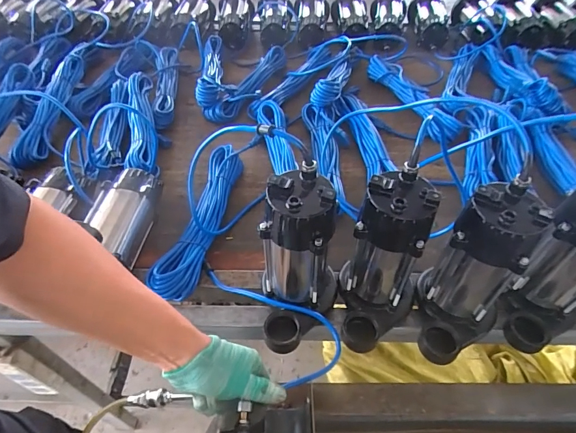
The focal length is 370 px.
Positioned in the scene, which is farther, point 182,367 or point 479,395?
point 479,395

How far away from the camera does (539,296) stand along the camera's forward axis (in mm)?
559

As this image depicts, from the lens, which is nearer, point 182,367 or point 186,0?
point 182,367

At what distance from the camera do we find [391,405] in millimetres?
504

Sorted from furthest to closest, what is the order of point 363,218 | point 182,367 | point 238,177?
point 238,177 > point 363,218 > point 182,367

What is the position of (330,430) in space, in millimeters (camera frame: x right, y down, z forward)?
(64, 325, 566)

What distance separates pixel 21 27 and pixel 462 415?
4.763 feet

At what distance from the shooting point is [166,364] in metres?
0.42

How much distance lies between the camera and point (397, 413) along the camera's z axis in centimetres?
50.4

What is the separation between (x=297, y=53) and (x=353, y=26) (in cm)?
17.4

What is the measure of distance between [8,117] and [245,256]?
0.69 metres

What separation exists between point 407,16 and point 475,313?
107.7cm

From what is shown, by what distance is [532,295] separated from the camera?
1.851ft

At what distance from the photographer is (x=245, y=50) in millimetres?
1110

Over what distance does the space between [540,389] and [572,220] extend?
24.2 centimetres

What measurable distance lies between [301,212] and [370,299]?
0.722 feet

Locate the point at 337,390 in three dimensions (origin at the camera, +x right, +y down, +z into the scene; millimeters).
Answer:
(69, 241, 517)

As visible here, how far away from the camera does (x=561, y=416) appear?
1.676 ft

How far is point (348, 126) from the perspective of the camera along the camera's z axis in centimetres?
82.9

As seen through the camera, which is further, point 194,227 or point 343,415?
point 194,227

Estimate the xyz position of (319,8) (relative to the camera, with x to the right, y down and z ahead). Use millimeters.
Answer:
(103, -681, 1219)

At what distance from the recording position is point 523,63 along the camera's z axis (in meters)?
1.00

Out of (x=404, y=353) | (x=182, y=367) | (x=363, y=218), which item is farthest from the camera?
(x=404, y=353)
